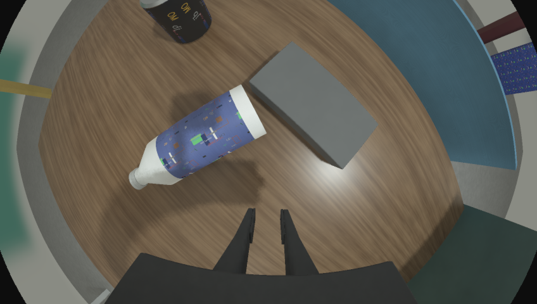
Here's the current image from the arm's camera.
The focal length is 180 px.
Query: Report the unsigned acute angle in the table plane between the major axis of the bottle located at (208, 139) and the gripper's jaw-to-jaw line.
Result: 29 degrees.
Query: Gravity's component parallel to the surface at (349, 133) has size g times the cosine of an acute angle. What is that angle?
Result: 90 degrees.
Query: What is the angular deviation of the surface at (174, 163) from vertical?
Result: 63 degrees.
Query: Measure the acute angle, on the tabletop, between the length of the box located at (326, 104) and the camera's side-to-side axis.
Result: 43 degrees.
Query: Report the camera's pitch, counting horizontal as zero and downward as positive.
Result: 87 degrees.
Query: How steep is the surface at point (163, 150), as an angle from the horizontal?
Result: 8 degrees.
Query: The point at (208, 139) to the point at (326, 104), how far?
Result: 13.7 centimetres.
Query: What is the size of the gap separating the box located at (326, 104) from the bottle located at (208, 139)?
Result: 0.9 centimetres.
